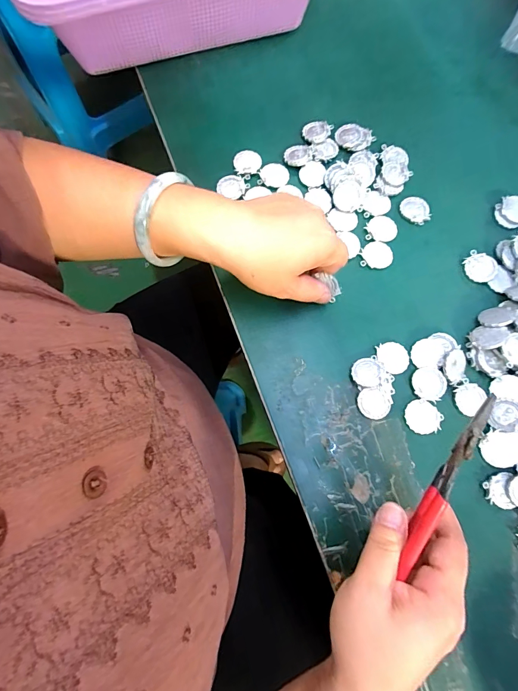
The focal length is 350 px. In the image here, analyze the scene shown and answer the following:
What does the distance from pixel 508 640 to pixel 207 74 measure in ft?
1.914

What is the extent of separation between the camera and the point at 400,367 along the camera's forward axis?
1.001 feet

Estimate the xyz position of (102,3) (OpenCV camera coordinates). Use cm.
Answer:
(-13.0, -28.5, 29.0)

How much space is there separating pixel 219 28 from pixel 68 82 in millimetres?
764

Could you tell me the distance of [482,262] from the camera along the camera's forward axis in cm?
32.9

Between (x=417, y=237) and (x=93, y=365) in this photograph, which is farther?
(x=417, y=237)

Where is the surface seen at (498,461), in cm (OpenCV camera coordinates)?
(19.6, 9.5, 28.4)

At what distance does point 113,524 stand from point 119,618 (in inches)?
1.58

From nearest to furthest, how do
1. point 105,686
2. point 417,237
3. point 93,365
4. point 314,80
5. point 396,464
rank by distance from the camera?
point 105,686 < point 93,365 < point 396,464 < point 417,237 < point 314,80

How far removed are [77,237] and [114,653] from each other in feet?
0.817

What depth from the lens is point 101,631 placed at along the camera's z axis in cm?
15.5

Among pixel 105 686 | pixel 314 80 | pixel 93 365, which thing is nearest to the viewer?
pixel 105 686

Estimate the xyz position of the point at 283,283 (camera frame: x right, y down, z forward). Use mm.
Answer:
(18, -47, 262)

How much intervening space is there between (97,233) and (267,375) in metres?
0.173

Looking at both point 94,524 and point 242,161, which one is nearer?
point 94,524

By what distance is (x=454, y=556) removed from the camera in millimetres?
208

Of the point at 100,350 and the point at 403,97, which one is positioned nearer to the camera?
the point at 100,350

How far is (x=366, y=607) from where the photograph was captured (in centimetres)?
19.3

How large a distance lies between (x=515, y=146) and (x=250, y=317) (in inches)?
13.67

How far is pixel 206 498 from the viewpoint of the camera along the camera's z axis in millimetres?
244

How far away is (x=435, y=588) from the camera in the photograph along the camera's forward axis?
0.198m

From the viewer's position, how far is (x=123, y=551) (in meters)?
0.177

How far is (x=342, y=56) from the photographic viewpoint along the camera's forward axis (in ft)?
1.287
